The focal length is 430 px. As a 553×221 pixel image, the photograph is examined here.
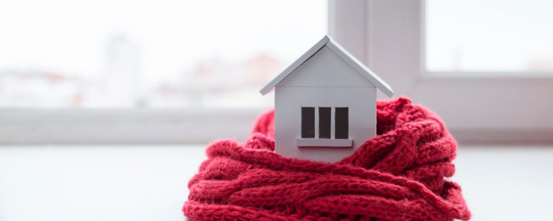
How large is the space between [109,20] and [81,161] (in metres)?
0.44

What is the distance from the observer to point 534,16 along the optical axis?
1063 millimetres

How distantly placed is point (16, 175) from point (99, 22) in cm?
54

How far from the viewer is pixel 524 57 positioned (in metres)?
1.08

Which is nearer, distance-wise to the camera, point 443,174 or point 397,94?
point 443,174

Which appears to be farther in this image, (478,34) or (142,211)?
(478,34)

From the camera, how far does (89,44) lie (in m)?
1.14

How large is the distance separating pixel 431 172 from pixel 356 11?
647mm

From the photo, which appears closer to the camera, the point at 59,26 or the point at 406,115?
the point at 406,115

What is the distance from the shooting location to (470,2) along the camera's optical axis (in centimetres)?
106

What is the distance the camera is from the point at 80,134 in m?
1.11

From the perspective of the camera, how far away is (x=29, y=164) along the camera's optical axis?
82 centimetres

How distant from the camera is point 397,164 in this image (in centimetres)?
42

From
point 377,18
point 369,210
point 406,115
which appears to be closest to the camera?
point 369,210

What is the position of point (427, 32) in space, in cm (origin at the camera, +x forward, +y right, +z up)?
(104, 37, 19)

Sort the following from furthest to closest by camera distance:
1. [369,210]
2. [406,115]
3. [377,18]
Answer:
[377,18] > [406,115] > [369,210]

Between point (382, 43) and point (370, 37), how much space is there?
0.10ft

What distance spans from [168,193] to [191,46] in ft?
2.00

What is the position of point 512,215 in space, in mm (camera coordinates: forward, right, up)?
(489, 269, -120)

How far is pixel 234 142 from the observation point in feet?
1.53

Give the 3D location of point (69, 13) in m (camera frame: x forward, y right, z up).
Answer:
(1.13, -0.55, 0.26)

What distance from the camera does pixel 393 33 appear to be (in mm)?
1002

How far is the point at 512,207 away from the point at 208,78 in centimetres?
81
